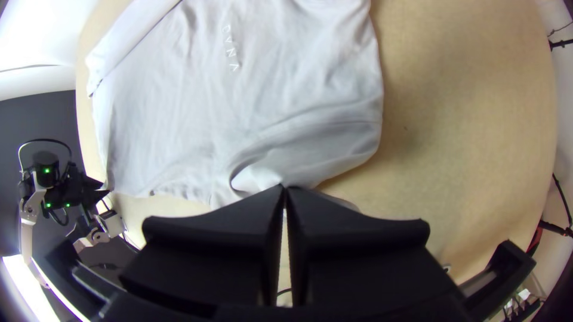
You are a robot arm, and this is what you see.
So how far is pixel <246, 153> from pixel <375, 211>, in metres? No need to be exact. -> roughly 0.15 metres
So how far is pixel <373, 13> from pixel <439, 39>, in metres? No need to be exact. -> roughly 0.07 metres
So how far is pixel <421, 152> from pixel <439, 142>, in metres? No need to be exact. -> roughly 0.02 metres
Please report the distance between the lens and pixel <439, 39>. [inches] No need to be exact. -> roughly 5 inches
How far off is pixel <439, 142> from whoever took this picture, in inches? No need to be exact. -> roughly 6 inches
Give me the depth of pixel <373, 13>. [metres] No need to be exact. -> roughly 0.15 metres
